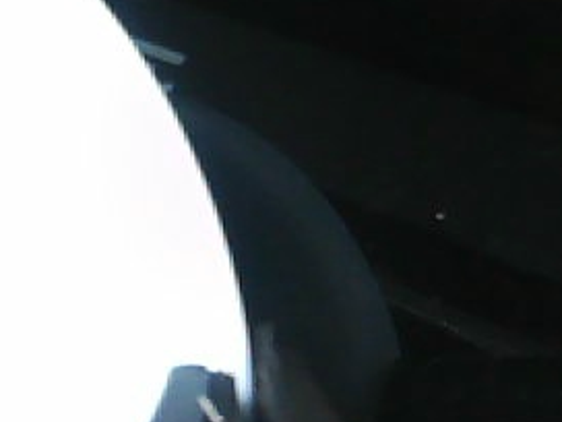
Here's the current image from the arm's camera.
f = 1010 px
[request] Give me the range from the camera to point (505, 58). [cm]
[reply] 18.2 centimeters
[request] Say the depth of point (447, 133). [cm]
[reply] 18.3 centimeters
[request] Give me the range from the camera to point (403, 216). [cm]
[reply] 18.2 centimeters
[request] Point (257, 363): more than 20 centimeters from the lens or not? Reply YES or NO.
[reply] NO
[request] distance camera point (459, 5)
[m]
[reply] 0.186 meters
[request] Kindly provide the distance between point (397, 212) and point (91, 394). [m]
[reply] 0.070 meters
